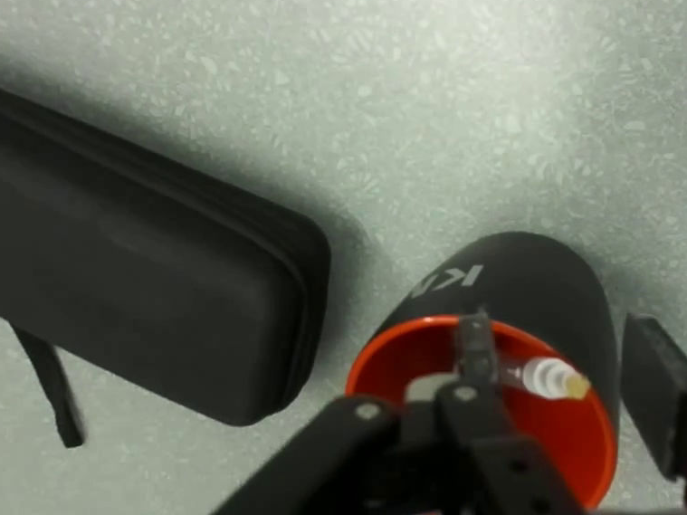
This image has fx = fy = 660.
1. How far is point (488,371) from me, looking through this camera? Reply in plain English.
About 0.135 m.
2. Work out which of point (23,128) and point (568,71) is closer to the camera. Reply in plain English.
Point (568,71) is in front.
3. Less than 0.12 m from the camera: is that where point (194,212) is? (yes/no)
no
